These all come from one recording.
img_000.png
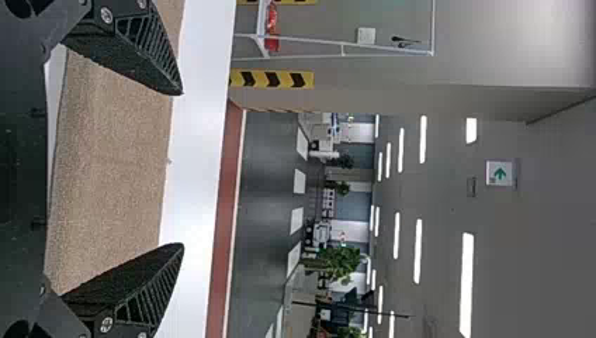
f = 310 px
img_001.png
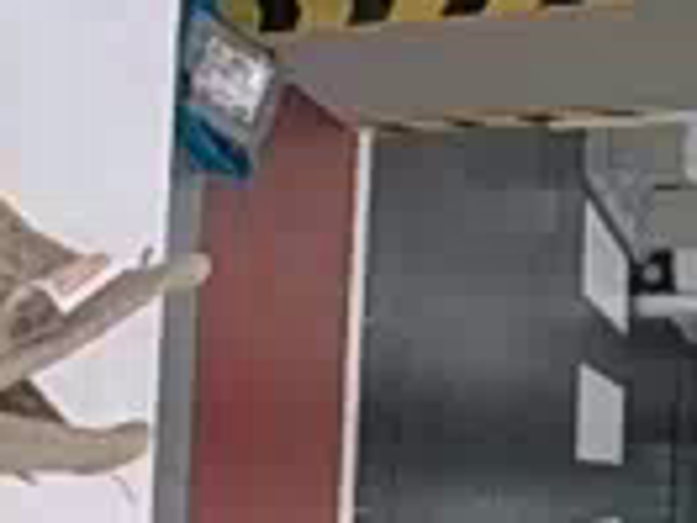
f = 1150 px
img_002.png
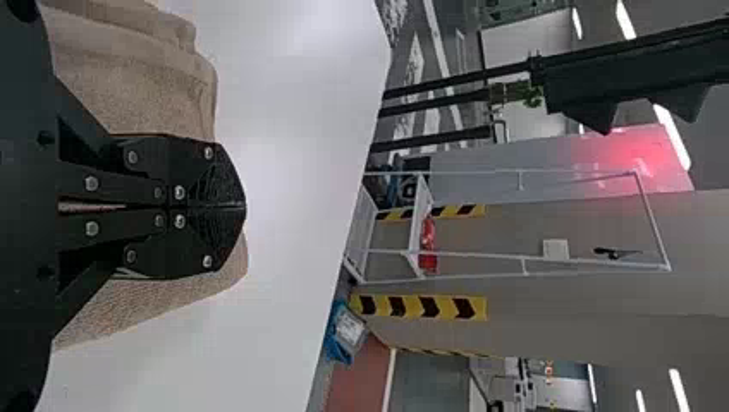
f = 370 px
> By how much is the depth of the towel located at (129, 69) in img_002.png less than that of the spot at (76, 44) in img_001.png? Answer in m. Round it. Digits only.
0.2
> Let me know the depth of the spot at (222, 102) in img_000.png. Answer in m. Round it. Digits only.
0.6
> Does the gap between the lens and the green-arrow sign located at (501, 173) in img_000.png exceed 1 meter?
Yes.
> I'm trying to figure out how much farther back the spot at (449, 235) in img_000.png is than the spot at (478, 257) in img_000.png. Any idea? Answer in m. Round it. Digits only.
1.0
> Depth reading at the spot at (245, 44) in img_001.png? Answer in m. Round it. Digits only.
2.2
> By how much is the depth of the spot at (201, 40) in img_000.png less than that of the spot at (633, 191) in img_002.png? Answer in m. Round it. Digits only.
1.5
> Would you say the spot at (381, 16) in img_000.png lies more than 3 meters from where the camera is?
No.
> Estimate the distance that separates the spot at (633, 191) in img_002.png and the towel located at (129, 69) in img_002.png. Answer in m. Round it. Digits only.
2.4
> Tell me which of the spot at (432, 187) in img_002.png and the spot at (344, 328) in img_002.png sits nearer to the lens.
spot at (344, 328) in img_002.png
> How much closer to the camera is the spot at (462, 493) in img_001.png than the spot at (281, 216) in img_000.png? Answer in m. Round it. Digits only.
1.4
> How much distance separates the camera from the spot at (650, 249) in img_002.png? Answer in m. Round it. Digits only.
1.8
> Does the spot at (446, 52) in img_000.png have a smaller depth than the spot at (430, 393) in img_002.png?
Yes.
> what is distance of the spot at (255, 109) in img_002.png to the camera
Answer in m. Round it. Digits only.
0.4
